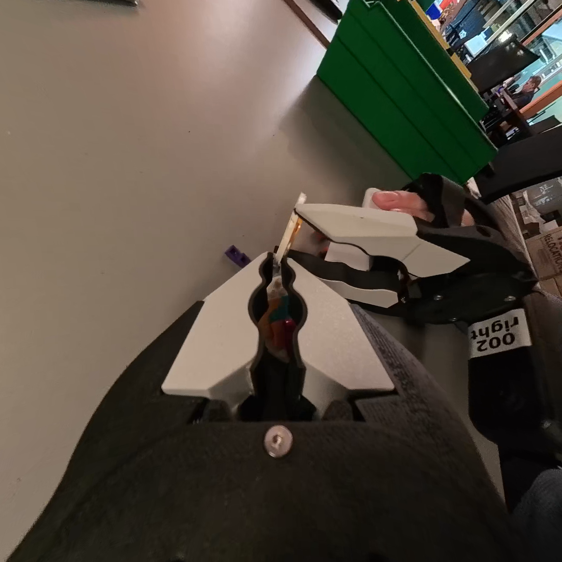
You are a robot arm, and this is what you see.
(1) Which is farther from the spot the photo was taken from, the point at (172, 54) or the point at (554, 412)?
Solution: point at (172, 54)
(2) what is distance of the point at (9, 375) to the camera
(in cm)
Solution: 9.1
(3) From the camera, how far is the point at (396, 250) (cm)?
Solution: 13.5
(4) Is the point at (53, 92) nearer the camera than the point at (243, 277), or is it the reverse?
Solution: point at (243, 277)
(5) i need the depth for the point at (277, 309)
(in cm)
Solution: 15.8
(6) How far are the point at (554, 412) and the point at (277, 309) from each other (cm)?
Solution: 14.8
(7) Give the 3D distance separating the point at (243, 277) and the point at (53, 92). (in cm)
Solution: 16.7
